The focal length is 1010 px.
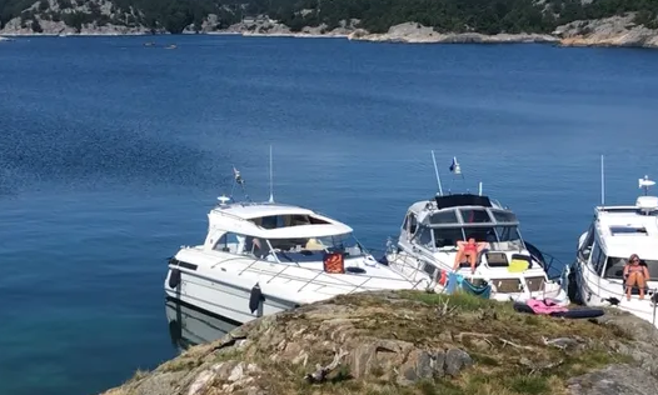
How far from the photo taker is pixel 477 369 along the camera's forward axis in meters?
12.4

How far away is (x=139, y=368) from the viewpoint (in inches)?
918

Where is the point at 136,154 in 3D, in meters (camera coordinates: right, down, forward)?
(-10.38, -2.33, 53.85)

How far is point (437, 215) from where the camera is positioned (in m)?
28.0

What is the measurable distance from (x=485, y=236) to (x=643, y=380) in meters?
15.5

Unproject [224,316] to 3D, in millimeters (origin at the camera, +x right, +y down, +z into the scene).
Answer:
(-2861, 3272, 27237)

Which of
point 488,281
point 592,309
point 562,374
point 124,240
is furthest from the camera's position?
point 124,240

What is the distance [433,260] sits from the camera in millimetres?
27025

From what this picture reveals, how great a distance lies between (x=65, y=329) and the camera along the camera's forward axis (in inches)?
996

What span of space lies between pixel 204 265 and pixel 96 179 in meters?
20.3

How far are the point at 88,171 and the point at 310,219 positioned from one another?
22.3m

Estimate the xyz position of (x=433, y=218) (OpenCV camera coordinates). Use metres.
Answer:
(2.85, 0.59, 28.06)

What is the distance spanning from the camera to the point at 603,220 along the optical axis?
90.8 ft

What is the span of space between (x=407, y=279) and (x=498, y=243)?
9.89 feet

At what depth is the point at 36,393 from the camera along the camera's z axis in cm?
2106

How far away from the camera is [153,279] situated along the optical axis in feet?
100

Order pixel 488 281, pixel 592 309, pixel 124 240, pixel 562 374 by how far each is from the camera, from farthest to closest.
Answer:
pixel 124 240 > pixel 488 281 > pixel 592 309 > pixel 562 374

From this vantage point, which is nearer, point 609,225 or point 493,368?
point 493,368

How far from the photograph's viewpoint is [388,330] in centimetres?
1345

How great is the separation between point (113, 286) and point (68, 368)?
6.98 meters

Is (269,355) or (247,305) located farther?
(247,305)

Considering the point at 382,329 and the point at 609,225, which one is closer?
the point at 382,329

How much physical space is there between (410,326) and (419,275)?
13360mm
